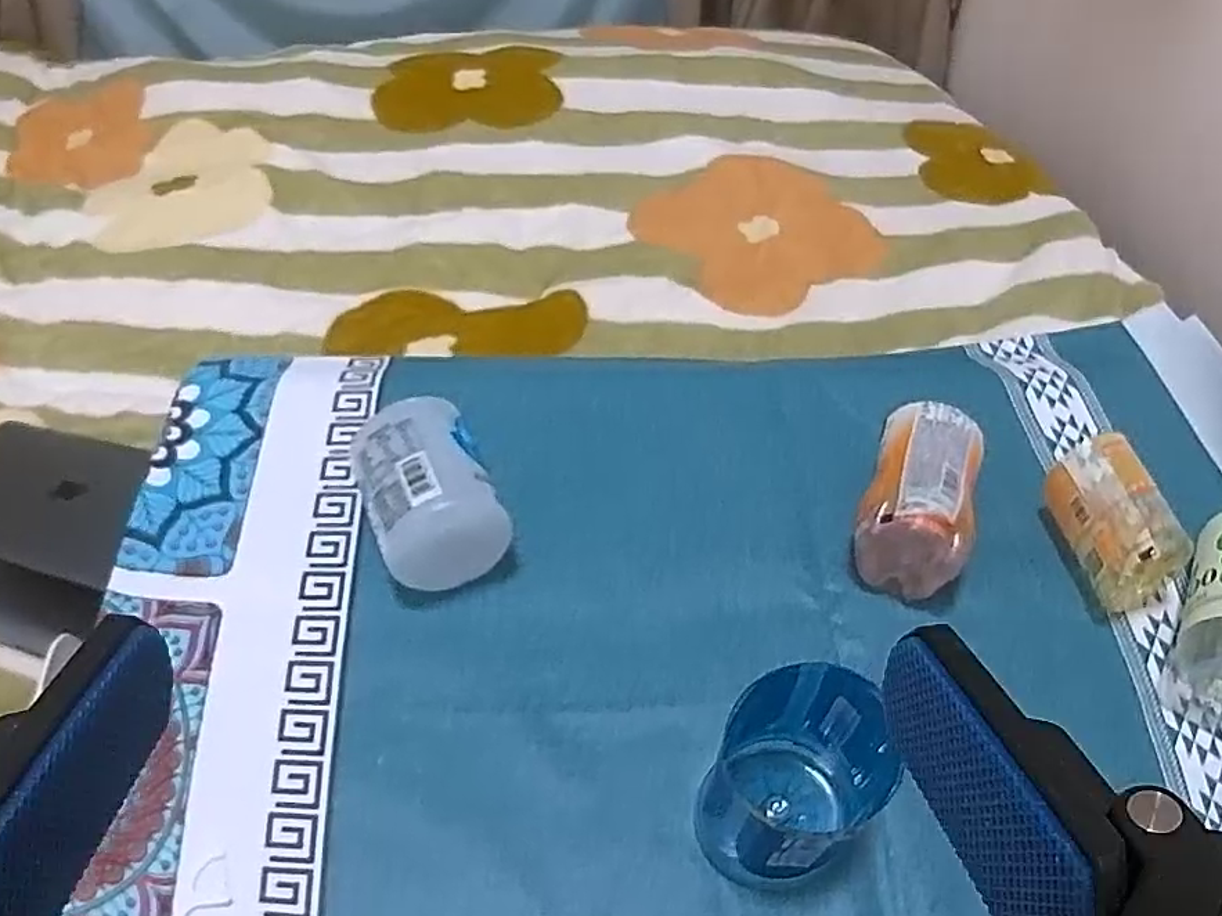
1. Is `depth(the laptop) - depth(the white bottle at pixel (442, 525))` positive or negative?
positive
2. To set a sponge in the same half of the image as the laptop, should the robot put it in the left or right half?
left
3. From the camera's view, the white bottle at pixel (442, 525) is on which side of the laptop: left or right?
right
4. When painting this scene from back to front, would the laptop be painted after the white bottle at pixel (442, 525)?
no
